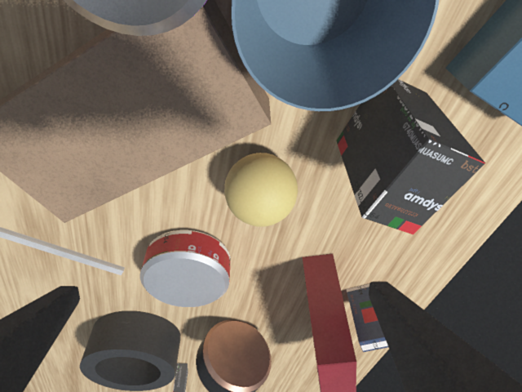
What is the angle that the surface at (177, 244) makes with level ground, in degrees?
90

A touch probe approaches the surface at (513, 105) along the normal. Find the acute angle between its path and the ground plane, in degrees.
90

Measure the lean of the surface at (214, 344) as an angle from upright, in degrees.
0

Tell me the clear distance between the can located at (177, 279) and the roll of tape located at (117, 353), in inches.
3.1

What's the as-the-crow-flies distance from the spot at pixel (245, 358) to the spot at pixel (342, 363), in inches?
6.3

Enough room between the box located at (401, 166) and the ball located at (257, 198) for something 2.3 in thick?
no

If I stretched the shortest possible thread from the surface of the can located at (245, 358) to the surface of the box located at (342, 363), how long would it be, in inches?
2.1

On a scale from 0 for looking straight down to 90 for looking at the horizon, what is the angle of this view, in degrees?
40

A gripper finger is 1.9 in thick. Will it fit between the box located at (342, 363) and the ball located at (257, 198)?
yes

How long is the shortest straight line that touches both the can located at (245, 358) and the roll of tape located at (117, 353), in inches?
1.2

